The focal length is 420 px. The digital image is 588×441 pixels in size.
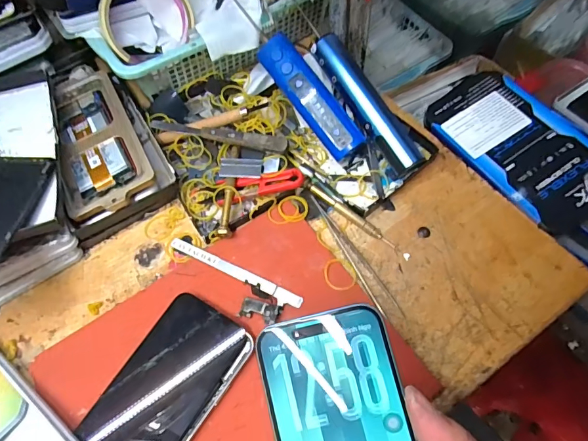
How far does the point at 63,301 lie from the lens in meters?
0.366

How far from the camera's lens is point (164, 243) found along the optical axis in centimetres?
38.6

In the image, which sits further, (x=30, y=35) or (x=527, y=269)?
(x=30, y=35)

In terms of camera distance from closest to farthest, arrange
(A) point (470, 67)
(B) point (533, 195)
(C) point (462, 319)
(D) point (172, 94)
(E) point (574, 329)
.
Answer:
(C) point (462, 319) → (B) point (533, 195) → (D) point (172, 94) → (E) point (574, 329) → (A) point (470, 67)

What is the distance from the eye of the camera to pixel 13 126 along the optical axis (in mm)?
391

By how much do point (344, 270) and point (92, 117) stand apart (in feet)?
0.923

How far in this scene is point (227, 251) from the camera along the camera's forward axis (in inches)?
14.75

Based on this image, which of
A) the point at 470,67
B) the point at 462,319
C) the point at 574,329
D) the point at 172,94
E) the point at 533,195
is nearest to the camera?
the point at 462,319

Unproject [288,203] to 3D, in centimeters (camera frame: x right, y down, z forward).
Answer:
(-0.5, -1.6, 39.1)

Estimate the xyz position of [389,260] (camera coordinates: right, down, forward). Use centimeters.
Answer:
(8.3, 3.5, 36.7)

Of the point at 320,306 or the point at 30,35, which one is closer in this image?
the point at 320,306

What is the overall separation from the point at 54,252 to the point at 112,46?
0.667ft

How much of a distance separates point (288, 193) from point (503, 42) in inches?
17.32

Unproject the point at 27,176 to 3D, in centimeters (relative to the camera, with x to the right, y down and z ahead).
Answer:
(-22.2, -3.6, 35.3)

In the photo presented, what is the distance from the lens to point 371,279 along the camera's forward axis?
1.174 ft

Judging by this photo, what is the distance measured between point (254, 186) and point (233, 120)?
6.7cm

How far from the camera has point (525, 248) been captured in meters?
0.362

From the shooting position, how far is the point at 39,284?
37.0cm

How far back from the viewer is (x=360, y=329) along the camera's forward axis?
0.224 metres

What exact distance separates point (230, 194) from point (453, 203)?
0.671 feet

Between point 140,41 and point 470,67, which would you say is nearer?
point 140,41

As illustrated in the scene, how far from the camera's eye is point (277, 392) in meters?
0.226

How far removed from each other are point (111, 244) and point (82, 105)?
5.74 inches
